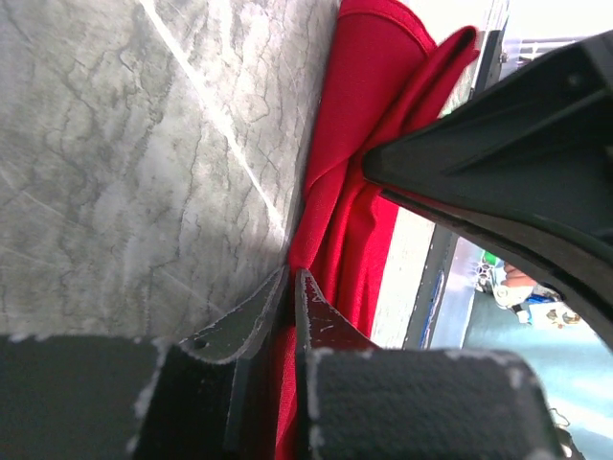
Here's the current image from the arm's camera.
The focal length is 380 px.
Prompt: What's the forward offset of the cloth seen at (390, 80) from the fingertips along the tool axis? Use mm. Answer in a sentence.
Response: The gripper's remaining advance to be level with the cloth seen at (390, 80) is 61 mm.

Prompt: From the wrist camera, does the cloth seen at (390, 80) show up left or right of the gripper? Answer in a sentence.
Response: The side of the gripper that the cloth seen at (390, 80) is on is the right.

